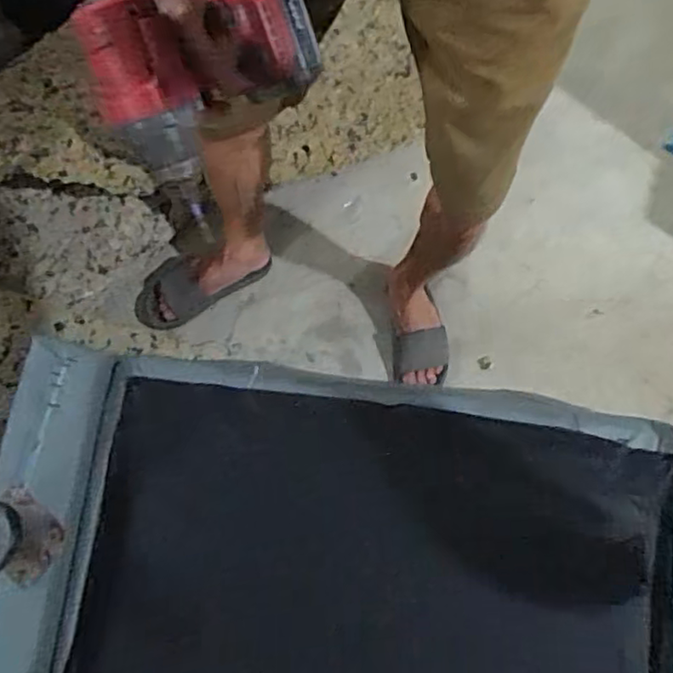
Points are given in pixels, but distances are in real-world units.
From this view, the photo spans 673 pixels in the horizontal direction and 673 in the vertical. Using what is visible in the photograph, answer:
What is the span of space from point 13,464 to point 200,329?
690mm

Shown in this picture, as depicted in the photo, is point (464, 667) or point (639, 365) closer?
point (464, 667)

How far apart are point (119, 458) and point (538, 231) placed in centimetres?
101.7

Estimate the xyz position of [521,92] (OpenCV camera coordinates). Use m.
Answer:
(0.184, -0.242, 0.628)

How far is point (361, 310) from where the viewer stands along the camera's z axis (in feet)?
4.13

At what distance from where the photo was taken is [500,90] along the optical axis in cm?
63.9

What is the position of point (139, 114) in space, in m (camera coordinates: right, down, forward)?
(-0.137, -0.154, 0.445)

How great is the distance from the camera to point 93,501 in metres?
0.57

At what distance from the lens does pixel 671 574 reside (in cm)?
56.6

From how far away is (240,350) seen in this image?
4.035 feet

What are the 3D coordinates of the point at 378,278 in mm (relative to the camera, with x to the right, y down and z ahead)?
(86, -118, 1301)

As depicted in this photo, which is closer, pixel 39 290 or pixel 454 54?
pixel 454 54

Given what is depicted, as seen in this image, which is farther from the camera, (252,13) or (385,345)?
(385,345)

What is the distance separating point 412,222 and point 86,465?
0.94 meters

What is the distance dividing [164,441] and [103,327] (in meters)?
0.64

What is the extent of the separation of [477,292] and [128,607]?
0.90m

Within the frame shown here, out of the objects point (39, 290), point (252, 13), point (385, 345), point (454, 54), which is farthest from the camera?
point (385, 345)

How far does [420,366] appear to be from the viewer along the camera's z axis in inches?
47.26

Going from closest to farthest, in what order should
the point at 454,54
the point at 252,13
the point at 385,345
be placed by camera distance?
1. the point at 252,13
2. the point at 454,54
3. the point at 385,345

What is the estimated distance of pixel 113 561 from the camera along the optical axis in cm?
56.8

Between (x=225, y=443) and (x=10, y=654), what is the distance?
235 mm

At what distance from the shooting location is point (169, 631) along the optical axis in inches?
22.04

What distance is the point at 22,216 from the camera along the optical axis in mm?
1098
